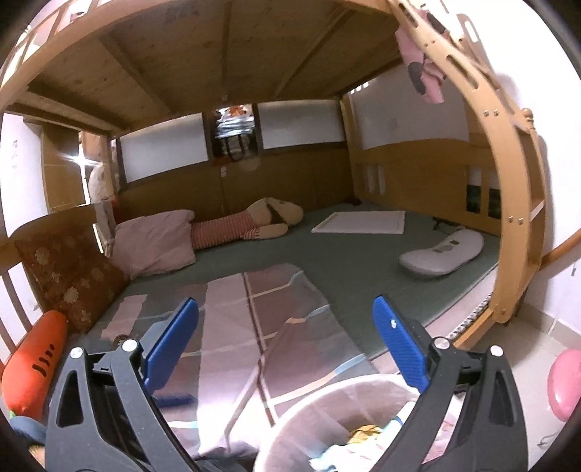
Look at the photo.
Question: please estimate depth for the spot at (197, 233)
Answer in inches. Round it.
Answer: 49 in

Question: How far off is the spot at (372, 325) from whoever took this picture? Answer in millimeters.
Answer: 475 mm

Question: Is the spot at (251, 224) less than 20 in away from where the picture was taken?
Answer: no

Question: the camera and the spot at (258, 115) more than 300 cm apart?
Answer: no

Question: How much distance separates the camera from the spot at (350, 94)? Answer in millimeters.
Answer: 1547 mm

